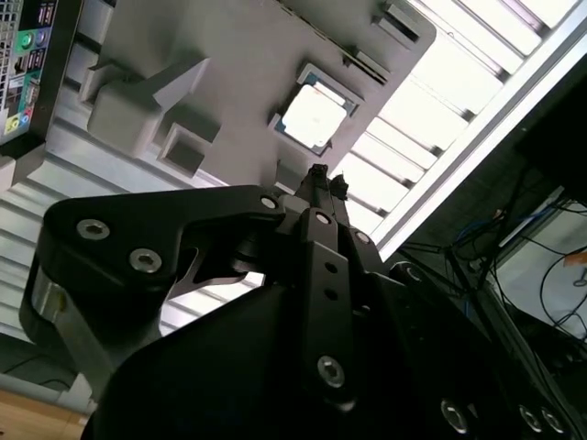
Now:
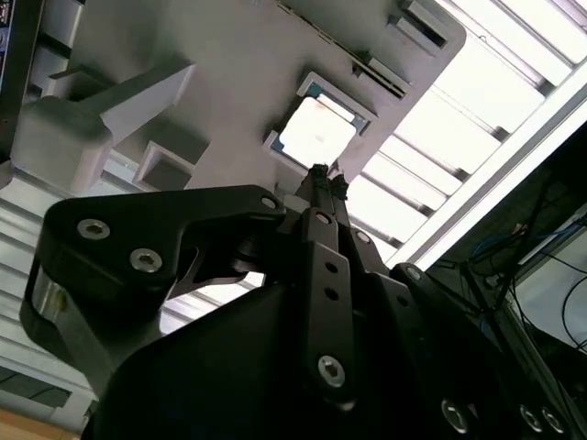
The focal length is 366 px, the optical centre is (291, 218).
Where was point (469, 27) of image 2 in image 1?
[439, 25]
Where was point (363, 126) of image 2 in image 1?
[353, 109]
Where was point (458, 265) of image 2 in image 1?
[442, 249]
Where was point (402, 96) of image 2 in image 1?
[384, 83]
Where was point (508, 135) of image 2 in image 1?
[474, 116]
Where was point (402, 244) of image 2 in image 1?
[387, 213]
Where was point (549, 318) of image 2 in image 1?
[529, 299]
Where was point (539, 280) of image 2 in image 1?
[519, 262]
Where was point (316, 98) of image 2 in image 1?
[313, 85]
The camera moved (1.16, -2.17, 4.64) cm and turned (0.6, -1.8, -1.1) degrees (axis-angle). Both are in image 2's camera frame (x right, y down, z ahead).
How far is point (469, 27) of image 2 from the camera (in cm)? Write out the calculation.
Match in image 1: (439, 25)
Lens distortion: small
Corrected for the turn = (439, 25) rotated by (-0.6, 1.8, 1.1) degrees = (455, 30)
Disparity in x = 455 - 469 = -14 px
Pixels from centre = 455 - 291 = 164 px
Depth = (focal length · move right - pixels from centre · move ahead) / disparity = (366 · 1.16 - 164 · 4.64) / (-14) = (424.56 - 760.96) / (-14) = -336.4 / (-14) = 24.0 cm
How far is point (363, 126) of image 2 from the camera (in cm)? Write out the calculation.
Match in image 1: (353, 109)
Lens distortion: small
Corrected for the turn = (353, 109) rotated by (-0.6, 1.8, 1.1) degrees = (367, 114)
Disparity in y = 114 - 126 = -12 px
Pixels from centre = 114 - 218 = -104 px
Depth = (focal length · move down - pixels from centre · move ahead) / disparity = (366 · (-2.17) - (-104) · 4.64) / (-12) = (-794.22 - (-482.56)) / (-12) = -311.66 / (-12) = 26.0 cm
